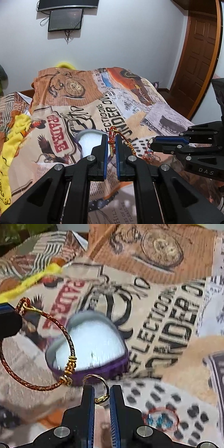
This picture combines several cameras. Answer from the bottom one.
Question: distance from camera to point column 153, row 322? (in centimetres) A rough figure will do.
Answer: 30 centimetres

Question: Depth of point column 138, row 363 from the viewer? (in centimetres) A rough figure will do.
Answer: 26 centimetres

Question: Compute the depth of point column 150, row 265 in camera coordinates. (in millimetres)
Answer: 514 millimetres

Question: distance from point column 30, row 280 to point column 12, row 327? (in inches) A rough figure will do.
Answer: 18 inches

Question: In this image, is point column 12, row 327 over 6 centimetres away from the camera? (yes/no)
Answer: yes

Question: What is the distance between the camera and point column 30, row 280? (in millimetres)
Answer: 531 millimetres

